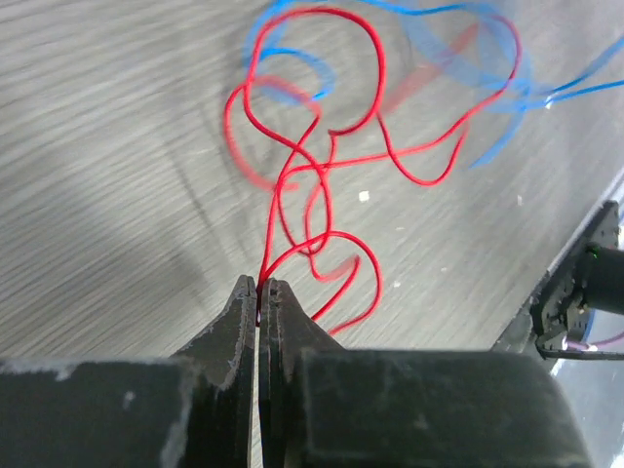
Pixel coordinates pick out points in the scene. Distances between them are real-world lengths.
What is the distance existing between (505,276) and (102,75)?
32.4cm

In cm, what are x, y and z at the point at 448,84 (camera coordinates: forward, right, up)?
(25.9, 8.0, 8.9)

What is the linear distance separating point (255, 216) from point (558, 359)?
42.6 cm

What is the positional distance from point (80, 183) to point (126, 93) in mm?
34

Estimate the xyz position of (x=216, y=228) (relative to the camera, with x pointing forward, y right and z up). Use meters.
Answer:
(0.164, -0.038, 0.002)

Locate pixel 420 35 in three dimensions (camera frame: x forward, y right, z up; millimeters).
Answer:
(234, 58, 108)

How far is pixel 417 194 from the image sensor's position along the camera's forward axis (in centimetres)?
25.3

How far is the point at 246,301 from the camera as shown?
11.5 cm

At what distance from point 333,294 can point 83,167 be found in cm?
13.2

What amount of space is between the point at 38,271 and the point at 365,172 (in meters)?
0.153

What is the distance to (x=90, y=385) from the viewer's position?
0.030 meters

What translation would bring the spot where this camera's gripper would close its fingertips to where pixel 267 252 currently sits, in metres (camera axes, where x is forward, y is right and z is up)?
(0.027, -0.002, 0.011)

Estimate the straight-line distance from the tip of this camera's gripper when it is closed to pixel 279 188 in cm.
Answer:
5.0

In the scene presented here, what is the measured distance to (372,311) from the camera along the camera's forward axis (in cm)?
24.0

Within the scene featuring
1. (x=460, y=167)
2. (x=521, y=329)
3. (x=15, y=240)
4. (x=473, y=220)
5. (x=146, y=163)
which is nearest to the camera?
(x=15, y=240)

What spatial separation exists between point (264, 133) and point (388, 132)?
0.083 m

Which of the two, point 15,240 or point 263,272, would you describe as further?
point 263,272

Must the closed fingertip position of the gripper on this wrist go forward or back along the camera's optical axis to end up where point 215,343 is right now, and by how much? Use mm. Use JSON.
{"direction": "back", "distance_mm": 63}

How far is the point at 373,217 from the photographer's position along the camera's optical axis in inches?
9.01

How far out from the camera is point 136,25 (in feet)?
0.435

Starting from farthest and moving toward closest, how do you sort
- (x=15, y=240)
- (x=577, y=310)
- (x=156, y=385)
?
(x=577, y=310) → (x=15, y=240) → (x=156, y=385)

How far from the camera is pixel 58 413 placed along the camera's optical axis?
29mm

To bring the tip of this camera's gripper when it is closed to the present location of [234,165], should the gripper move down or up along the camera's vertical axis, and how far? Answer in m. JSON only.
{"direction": "up", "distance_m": 0.046}

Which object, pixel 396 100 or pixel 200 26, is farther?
pixel 396 100

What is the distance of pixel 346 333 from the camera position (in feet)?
0.747

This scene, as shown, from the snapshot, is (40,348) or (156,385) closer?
(156,385)

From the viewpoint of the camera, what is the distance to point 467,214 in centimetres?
29.5
